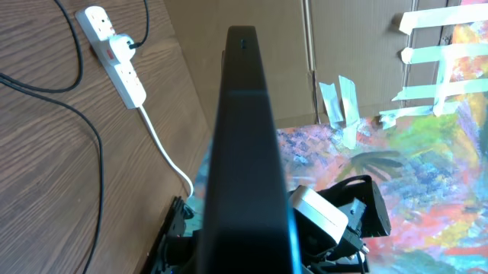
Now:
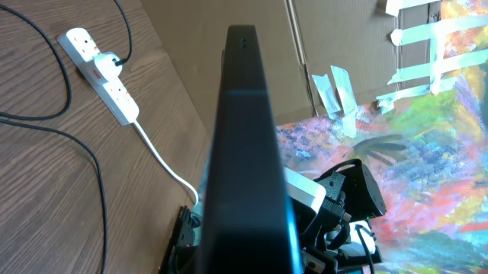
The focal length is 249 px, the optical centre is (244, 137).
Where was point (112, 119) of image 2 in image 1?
[119, 101]
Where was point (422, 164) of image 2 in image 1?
[416, 183]
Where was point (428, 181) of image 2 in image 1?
[420, 201]
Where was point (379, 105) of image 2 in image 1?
[381, 120]
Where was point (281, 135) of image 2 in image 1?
[281, 138]
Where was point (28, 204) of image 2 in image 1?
[29, 174]
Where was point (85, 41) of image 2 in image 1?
[102, 20]
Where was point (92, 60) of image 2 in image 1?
[107, 40]
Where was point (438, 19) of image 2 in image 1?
[449, 43]
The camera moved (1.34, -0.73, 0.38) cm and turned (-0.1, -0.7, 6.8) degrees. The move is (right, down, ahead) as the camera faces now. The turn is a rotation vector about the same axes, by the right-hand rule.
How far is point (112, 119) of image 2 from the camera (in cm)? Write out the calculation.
Same point in image 1: (119, 101)
Lens distortion: small
Without the rotation = (119, 101) rotated by (0.1, 0.7, -6.8) degrees = (119, 116)
Parallax in x = 119 - 112 = 7 px, too small to triangulate
Depth ≈ 53.1 cm
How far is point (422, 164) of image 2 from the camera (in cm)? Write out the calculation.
Same point in image 1: (416, 183)
Lens distortion: small
Without the rotation = (416, 183) rotated by (0.1, 0.7, -6.8) degrees = (425, 162)
Parallax in x = 425 - 422 = 3 px, too small to triangulate
Depth ≈ 110.4 cm
